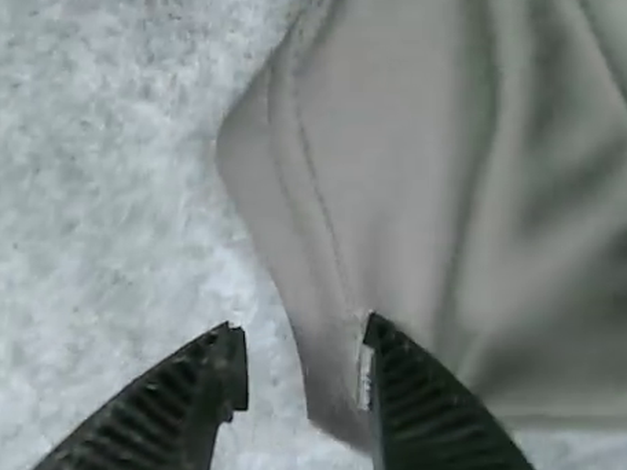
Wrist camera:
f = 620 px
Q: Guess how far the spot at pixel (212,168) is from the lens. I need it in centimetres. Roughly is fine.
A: I'd estimate 14 cm.
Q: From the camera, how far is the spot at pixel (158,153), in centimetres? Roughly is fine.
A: Somewhere near 14 cm.
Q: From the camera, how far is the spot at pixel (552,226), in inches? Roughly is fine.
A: The depth is 6 in.
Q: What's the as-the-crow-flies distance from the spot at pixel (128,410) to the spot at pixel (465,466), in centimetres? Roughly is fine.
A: My estimate is 5 cm.
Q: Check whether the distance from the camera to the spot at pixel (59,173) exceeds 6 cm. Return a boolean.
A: True
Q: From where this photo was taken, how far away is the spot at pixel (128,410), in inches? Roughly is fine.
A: Close to 4 in.
